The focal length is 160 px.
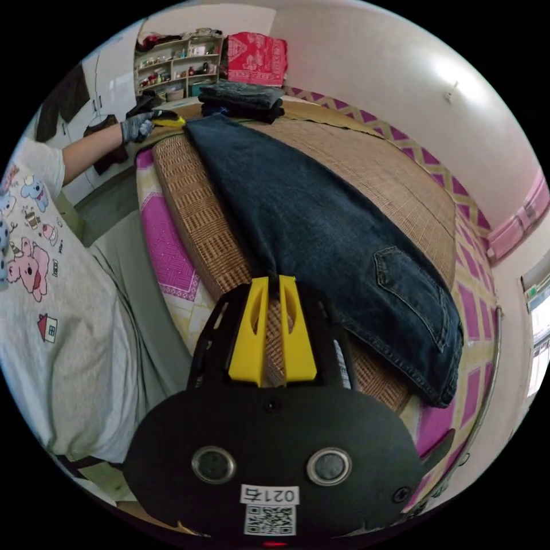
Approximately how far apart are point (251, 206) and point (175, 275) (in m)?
0.17

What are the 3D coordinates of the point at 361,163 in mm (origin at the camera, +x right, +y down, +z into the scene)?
(332, -457, 489)

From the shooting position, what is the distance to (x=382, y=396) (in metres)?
0.18

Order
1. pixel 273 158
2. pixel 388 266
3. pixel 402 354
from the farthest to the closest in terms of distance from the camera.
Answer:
pixel 273 158 > pixel 388 266 > pixel 402 354

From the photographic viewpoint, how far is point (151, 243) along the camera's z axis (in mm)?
233

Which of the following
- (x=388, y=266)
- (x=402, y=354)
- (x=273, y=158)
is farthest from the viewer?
(x=273, y=158)

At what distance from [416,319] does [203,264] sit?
331 millimetres

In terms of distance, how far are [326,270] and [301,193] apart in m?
0.19

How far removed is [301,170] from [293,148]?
14.2cm

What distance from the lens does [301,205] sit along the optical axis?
296 millimetres

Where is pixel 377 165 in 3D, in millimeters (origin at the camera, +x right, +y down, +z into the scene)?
(452, -514, 535)

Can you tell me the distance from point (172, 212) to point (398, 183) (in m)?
0.81

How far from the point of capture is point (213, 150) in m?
0.35

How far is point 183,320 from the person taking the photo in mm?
197

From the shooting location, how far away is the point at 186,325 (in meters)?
0.20

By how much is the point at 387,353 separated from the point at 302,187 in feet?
1.17

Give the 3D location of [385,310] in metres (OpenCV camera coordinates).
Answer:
(0.157, 0.044, 0.201)

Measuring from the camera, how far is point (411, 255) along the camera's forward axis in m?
0.29

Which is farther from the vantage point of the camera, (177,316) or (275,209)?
(275,209)

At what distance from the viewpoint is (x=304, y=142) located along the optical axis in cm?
47.0

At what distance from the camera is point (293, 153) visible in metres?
0.40

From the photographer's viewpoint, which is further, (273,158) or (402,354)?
(273,158)
